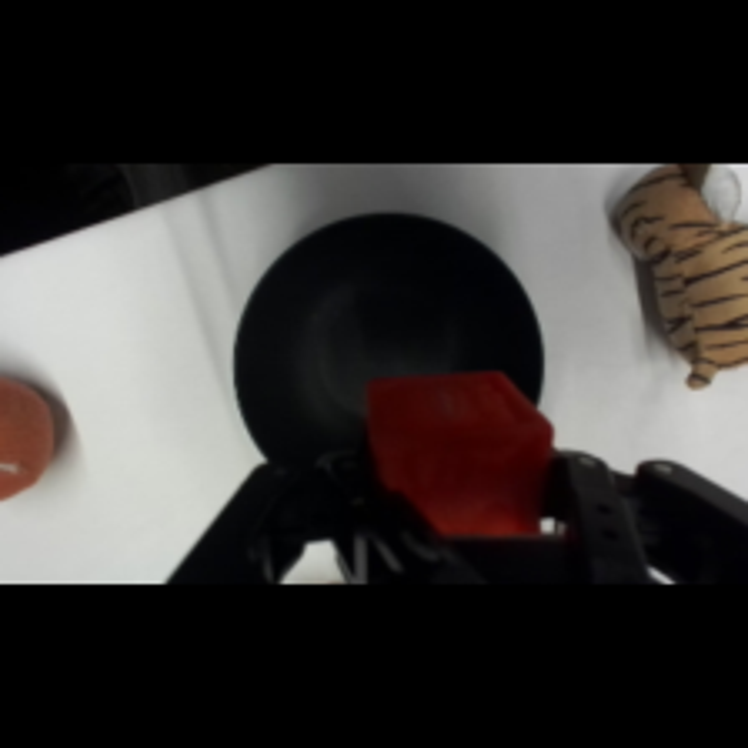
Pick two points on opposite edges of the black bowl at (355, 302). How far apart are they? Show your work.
Actual size ≈ 17.0 cm
Opposite edges: (237, 368), (520, 290)
Size in pixels = √((520 - 237)² + (368 - 290)²) = 294 px
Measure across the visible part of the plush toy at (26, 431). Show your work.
Actual size ≈ 6.8 cm
Opposite edges: (26, 389), (26, 489)
Size in pixels = 489 - 389 = 100 px
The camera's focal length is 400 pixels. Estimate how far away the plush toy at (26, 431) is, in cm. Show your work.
Depth = focal length × actual size / size in pixels = 400 × 6.8 / 100 = 27.2 cm
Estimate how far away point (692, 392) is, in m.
0.29
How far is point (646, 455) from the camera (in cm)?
29.5
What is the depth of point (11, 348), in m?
0.30
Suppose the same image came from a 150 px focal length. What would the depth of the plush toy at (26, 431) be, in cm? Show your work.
Depth = focal length × actual size / size in pixels = 150 × 6.8 / 100 = 10.2 cm
